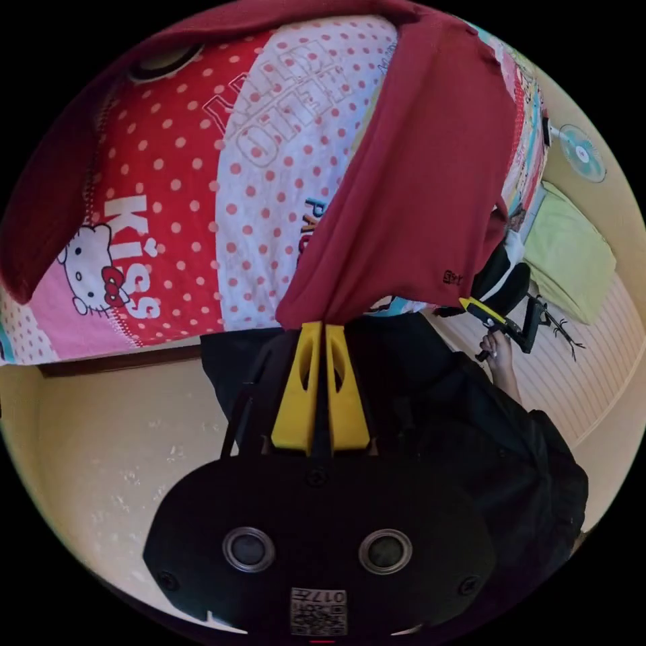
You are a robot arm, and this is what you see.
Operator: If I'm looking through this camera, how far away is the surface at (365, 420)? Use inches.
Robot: 2.7 inches.
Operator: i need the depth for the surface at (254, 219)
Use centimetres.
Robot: 11.7 centimetres.
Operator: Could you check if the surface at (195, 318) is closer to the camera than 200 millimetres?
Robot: Yes.
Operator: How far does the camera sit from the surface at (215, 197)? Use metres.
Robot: 0.092 metres.
